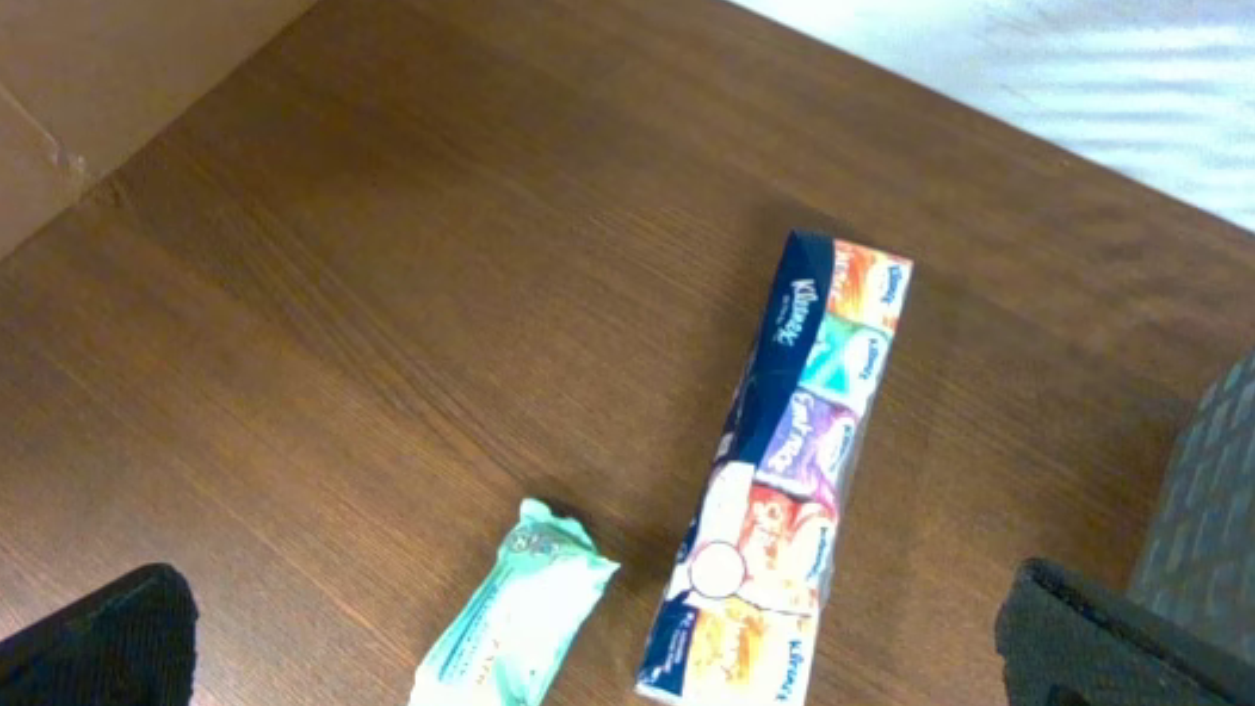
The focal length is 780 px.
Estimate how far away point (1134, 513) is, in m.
0.433
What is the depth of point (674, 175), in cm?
55.1
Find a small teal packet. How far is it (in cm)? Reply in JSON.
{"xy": [485, 676], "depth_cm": 35.8}
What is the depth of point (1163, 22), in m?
0.456
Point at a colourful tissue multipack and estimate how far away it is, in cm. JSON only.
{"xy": [738, 614], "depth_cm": 35.7}
